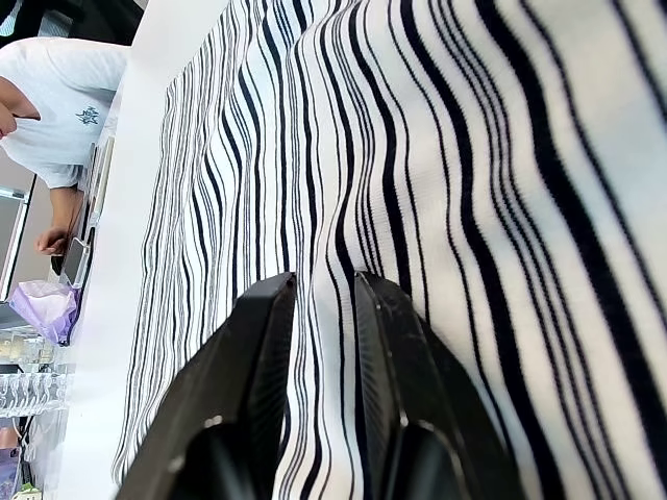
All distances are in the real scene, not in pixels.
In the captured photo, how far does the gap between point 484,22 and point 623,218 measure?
6.2 centimetres

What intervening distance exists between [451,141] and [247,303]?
68 mm

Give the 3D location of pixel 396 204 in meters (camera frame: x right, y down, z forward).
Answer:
(0.018, -0.019, 0.096)

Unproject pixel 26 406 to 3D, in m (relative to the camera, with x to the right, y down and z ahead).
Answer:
(-0.494, 0.222, 0.494)

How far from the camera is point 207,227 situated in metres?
0.20

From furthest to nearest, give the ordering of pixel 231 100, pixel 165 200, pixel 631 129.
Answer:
pixel 165 200 → pixel 231 100 → pixel 631 129

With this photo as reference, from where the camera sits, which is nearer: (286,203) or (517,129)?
(517,129)

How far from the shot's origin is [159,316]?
0.23 metres

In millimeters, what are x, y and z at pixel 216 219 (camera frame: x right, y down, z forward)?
(-73, -29, 191)

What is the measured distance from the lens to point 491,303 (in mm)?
73

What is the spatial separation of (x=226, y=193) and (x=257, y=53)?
0.08 meters

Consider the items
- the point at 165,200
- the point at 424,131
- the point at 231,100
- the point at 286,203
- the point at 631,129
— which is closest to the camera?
the point at 631,129

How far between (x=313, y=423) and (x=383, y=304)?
0.199 feet

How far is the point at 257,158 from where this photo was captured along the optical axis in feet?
0.55

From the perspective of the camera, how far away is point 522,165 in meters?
0.07

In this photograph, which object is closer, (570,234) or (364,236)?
(570,234)

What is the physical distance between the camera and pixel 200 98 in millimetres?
245

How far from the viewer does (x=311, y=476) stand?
105 millimetres

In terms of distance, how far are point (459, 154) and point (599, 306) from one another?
1.86 inches

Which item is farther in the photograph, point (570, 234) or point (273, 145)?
point (273, 145)

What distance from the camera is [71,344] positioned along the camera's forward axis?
20.97 inches

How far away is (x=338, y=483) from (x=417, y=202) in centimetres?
8.9

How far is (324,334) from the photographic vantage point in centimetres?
11.1
